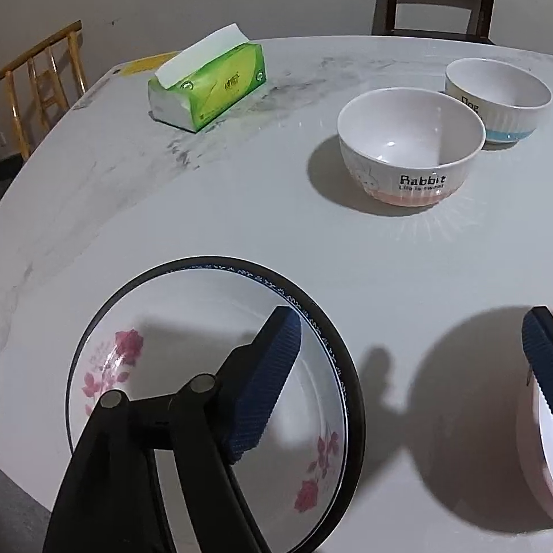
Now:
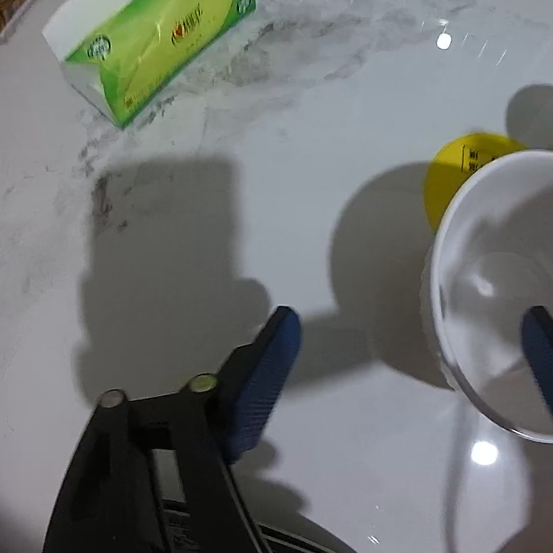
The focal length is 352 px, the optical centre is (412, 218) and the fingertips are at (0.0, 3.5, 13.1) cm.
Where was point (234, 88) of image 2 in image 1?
[258, 113]
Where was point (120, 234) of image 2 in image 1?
[195, 171]
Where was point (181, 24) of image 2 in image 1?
[229, 80]
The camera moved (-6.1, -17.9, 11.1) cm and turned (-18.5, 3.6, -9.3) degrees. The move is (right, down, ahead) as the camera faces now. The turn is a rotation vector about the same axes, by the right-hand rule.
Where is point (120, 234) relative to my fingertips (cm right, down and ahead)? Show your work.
In image 1: (195, 171)
Lens distortion: too large to triangulate
Depth by eye ≈ 13.7 cm
Right of the camera ≈ -15.3 cm
Down from the camera ≈ 0.8 cm
Offset = (right, down, depth) − fingertips = (-15.3, 0.8, 13.7) − (0.0, 3.5, 13.1) = (-15.3, -2.7, 0.6) cm
Is that point where the fingertips would close? no
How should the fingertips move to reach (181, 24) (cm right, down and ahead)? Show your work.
In image 1: (229, 80)
Lens distortion: too large to triangulate
Depth by eye ≈ 15.0 cm
Right of the camera ≈ -13.6 cm
Down from the camera ≈ -11.4 cm
Offset = (right, down, depth) − fingertips = (-13.6, -11.4, 15.0) − (0.0, 3.5, 13.1) = (-13.6, -14.9, 1.9) cm
Is that point where the fingertips would close? no
